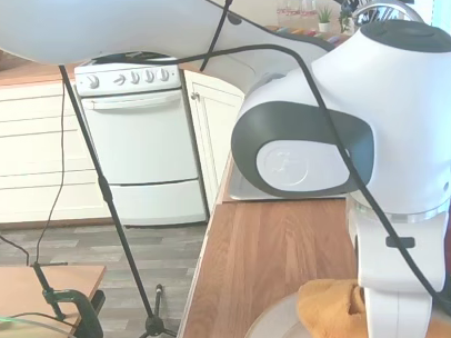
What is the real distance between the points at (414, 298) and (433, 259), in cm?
3.4
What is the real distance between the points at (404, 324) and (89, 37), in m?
0.329
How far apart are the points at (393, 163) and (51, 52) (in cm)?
26.8
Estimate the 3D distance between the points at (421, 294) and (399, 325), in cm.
3.0
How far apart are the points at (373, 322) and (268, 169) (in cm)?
14.9
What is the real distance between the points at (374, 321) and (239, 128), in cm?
18.7
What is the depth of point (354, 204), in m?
0.370
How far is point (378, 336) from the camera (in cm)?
35.2
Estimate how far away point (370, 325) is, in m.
0.350
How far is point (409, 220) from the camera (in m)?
0.346
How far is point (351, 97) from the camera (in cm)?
30.3
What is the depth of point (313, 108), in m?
0.308
